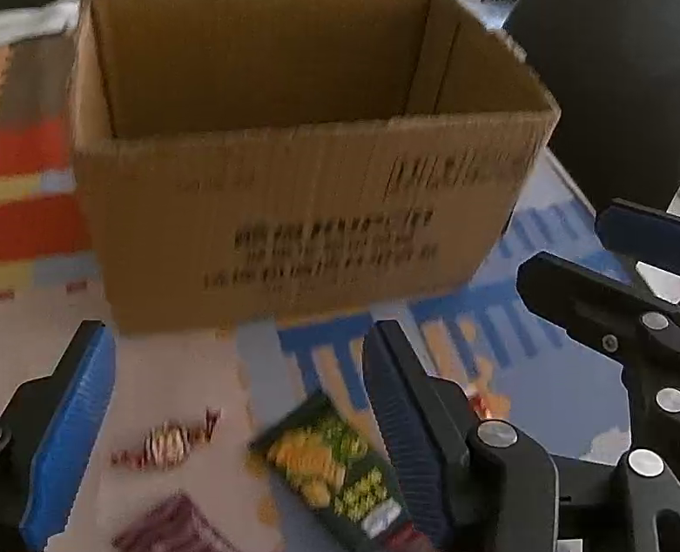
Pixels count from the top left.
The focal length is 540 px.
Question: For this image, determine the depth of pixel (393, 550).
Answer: 0.253 metres

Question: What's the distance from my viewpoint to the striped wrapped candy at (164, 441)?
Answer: 0.255 metres

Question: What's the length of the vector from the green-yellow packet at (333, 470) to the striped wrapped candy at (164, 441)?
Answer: 0.086 metres

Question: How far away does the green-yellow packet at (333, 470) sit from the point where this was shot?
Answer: 0.263 metres

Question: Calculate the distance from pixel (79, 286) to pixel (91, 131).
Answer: 0.127 metres

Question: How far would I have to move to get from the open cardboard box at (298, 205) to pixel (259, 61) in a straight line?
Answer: 0.143 metres

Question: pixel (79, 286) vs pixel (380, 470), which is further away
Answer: Pixel (79, 286)

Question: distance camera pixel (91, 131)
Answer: 0.225 metres

